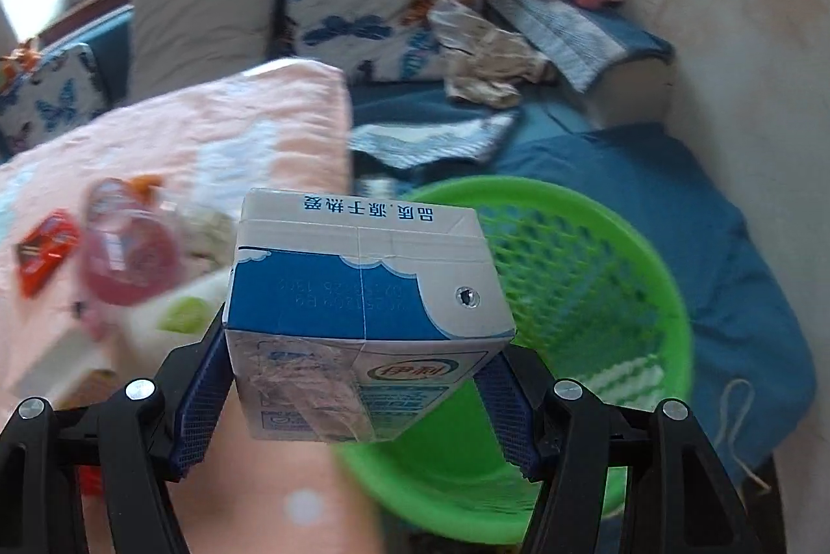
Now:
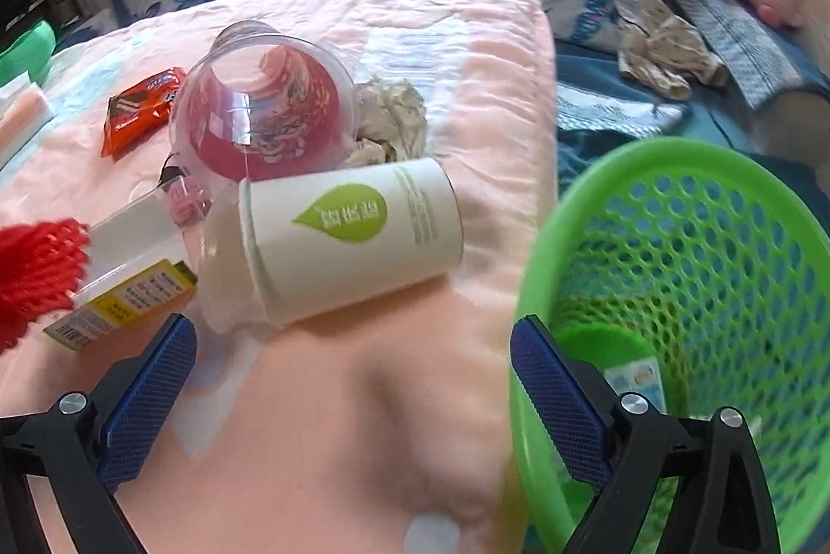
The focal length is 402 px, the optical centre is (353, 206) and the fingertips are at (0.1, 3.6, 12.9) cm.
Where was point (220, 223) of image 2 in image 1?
[120, 336]
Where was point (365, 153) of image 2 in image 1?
[199, 268]
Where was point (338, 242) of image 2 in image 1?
[191, 335]
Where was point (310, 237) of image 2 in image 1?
[175, 337]
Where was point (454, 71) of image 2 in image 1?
[265, 174]
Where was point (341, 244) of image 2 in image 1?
[192, 336]
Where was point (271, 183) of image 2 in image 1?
[145, 303]
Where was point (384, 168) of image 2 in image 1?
[210, 280]
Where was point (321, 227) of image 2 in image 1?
[179, 330]
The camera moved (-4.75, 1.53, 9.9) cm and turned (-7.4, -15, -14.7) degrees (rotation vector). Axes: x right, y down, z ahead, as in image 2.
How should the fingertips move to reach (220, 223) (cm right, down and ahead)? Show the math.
Same point in image 1: (120, 336)
Lens distortion: too large to triangulate
Depth by eye ≈ 15.5 cm
Right of the camera ≈ -5.3 cm
Down from the camera ≈ 0.7 cm
From the fingertips = (right, down, depth) - fingertips = (-5.3, 0.7, 15.5) - (0.1, 3.6, 12.9) = (-5.4, -2.9, 2.6) cm
Between the fingers? no
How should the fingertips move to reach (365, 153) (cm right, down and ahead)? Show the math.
Same point in image 1: (199, 268)
Lens distortion: too large to triangulate
Depth by eye ≈ 20.8 cm
Right of the camera = (x - centre x) × depth / focal length = (365 - 353) × 20.8 / 402 = 0.6 cm
Down from the camera = (y - centre y) × depth / focal length = (153 - 206) × 20.8 / 402 = -2.7 cm
From the fingertips = (right, down, depth) - fingertips = (0.6, -2.7, 20.8) - (0.1, 3.6, 12.9) = (0.5, -6.3, 7.9) cm
Between the fingers? no
